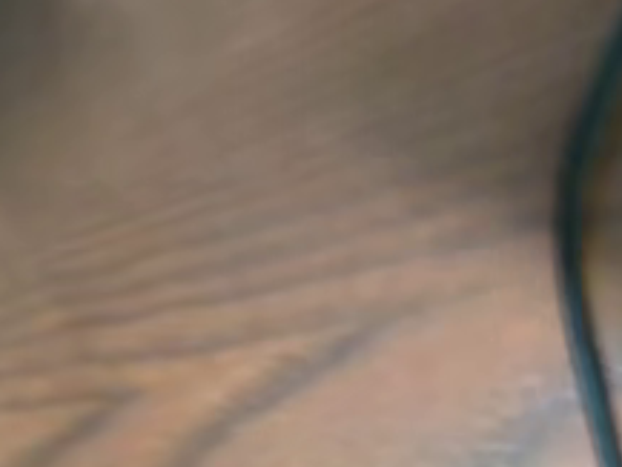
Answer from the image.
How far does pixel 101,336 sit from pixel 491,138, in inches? 5
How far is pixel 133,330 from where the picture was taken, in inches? 10
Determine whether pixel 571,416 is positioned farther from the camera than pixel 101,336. no
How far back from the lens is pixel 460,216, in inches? 9
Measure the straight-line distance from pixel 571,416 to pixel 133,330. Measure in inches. 5
